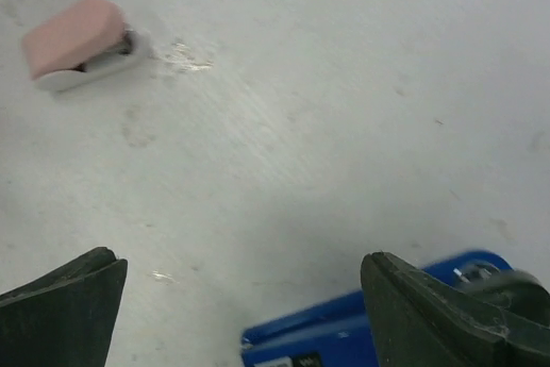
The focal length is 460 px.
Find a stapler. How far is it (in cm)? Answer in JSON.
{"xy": [82, 46], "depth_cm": 23.1}
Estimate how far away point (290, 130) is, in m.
0.264
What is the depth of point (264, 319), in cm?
26.6
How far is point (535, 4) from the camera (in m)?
0.252
